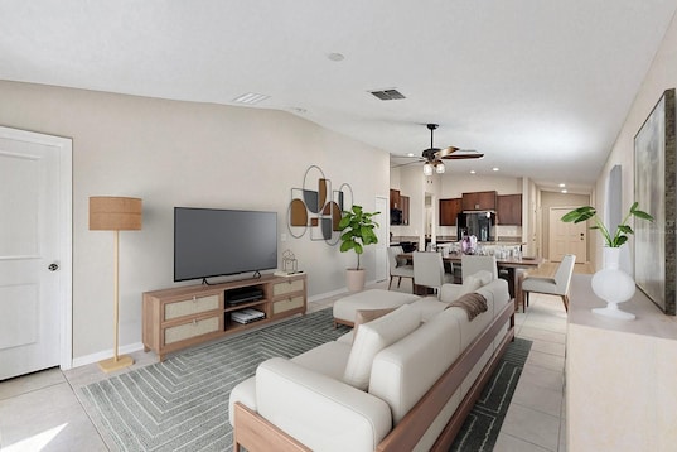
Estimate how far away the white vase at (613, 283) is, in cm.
154.8
